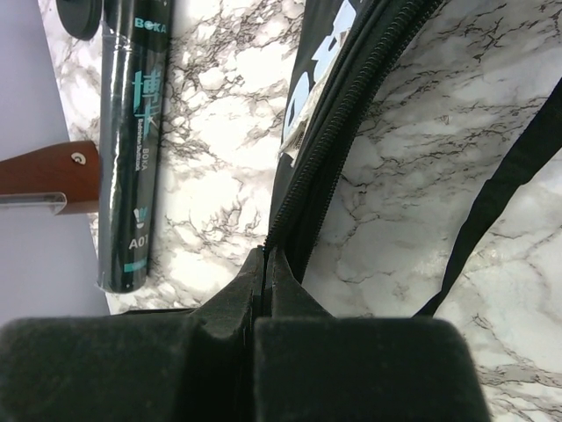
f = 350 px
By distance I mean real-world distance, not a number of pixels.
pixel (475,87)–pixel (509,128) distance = 4 cm
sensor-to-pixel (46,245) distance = 60 cm
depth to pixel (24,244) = 58 cm
